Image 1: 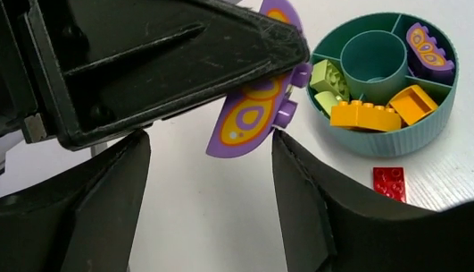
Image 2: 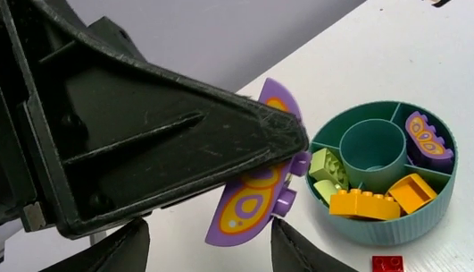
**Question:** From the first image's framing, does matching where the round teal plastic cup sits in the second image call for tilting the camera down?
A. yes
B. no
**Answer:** B

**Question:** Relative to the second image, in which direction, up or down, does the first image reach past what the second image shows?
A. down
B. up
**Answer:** A

